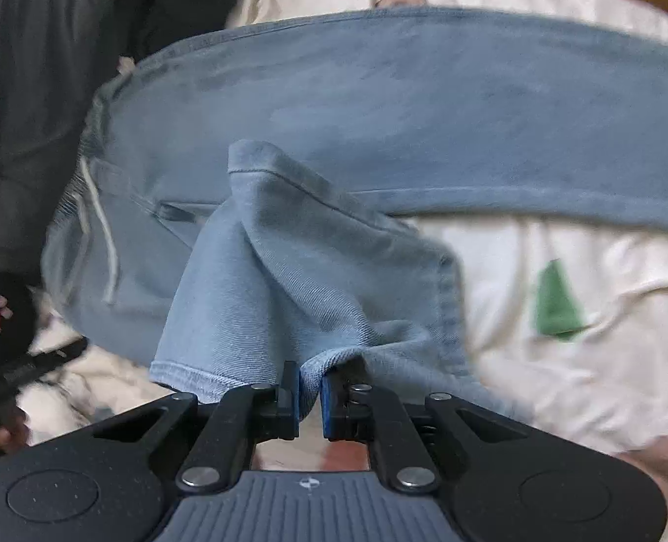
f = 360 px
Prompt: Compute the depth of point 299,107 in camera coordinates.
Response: 14.0 inches

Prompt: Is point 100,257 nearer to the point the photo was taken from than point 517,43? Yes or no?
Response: no

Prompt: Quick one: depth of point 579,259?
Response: 9.5 inches

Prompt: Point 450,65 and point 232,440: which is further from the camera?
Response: point 450,65

